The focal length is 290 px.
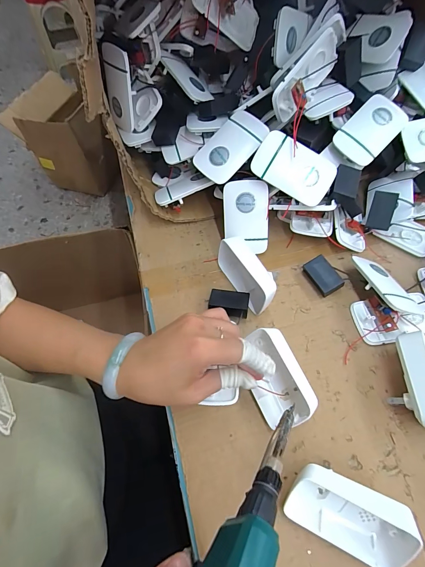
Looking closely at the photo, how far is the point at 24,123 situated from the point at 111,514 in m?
1.432

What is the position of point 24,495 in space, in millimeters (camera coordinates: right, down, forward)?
(-135, 152, 210)

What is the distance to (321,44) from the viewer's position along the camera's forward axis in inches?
13.10

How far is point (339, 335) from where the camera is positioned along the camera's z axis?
357 millimetres

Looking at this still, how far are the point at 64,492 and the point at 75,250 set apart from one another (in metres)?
0.770

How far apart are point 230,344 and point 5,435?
0.173 metres

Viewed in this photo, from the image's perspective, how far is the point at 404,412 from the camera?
0.314 m

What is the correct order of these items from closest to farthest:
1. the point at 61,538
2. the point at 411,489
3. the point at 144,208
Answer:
the point at 61,538 → the point at 411,489 → the point at 144,208

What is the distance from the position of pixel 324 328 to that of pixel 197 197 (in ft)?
0.801

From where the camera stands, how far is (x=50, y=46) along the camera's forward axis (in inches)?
78.27

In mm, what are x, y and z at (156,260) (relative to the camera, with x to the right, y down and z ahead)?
(-79, -33, 412)

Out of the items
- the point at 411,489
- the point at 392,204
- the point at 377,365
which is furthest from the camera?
the point at 392,204

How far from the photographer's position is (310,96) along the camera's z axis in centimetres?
37.6

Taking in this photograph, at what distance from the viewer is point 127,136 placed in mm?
421

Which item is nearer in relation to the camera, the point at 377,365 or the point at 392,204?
the point at 377,365

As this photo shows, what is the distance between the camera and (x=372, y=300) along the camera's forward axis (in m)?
0.354

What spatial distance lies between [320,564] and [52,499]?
23.3 cm

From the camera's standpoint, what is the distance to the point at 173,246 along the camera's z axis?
1.389 feet

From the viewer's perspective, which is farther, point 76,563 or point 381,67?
point 381,67

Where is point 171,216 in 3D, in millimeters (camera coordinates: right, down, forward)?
(-59, -97, 424)

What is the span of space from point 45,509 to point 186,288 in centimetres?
25.3

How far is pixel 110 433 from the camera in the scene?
0.459 meters

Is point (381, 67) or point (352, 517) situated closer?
point (352, 517)
